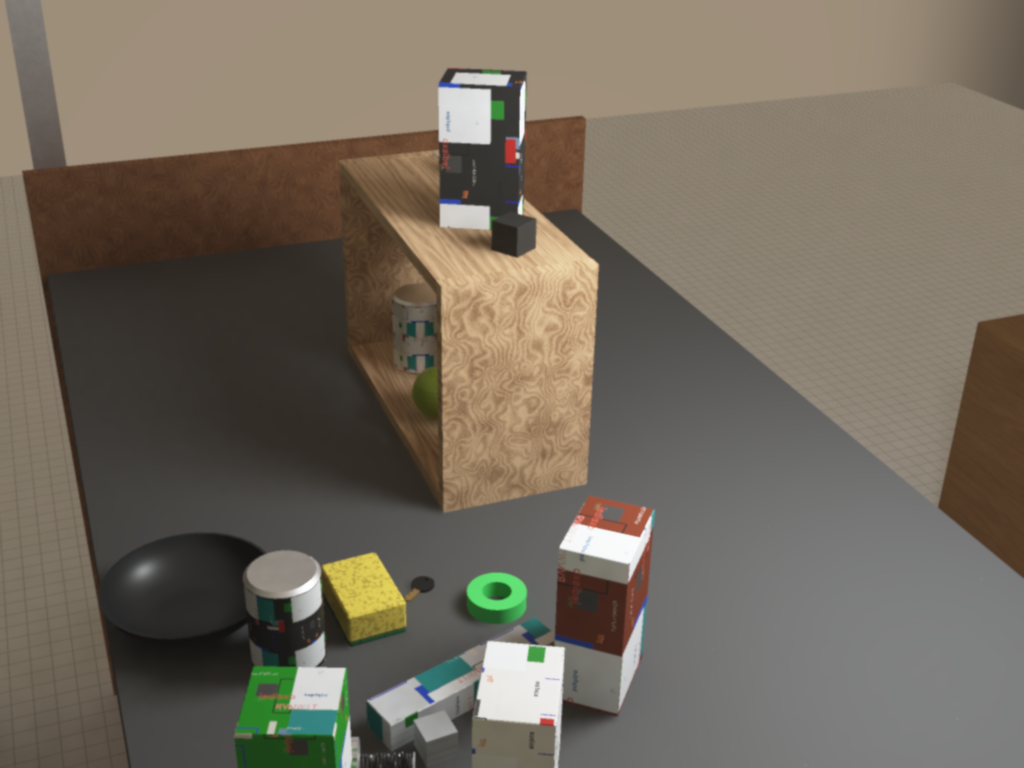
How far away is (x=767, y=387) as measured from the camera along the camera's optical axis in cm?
177.9

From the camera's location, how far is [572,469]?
5.026 feet

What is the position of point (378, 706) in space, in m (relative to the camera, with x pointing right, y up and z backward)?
(-0.123, -0.297, -1.156)

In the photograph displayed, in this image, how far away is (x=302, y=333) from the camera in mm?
1904

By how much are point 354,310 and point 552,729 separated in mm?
953

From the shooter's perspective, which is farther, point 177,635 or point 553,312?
point 553,312

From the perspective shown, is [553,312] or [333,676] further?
[553,312]

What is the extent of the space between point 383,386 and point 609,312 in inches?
17.25

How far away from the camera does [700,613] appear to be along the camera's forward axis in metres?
1.333

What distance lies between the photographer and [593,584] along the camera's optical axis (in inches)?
44.59

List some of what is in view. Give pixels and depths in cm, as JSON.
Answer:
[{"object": "bowl", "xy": [180, 589], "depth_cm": 134.7}]

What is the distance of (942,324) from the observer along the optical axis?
13.438 ft

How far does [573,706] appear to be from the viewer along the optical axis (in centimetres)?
120.7

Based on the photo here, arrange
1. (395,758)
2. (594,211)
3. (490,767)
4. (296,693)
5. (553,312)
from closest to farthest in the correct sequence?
(296,693), (490,767), (395,758), (553,312), (594,211)

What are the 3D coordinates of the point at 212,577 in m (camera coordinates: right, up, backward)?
(-0.324, -0.209, -1.360)

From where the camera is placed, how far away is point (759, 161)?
18.145 ft

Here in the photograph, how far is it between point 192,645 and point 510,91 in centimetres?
68.8

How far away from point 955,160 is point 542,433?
15.276 feet
